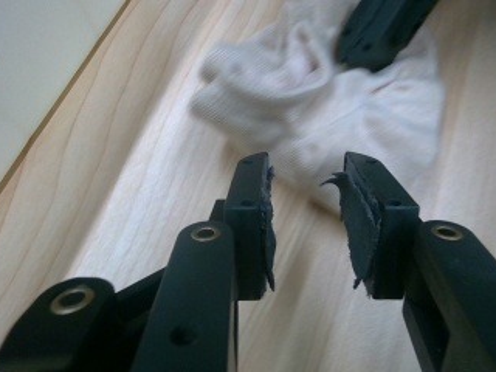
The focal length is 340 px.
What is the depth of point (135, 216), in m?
0.137
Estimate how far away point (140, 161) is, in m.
0.145
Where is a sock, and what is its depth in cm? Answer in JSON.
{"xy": [320, 99], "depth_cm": 12.1}
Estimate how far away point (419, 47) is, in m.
0.142
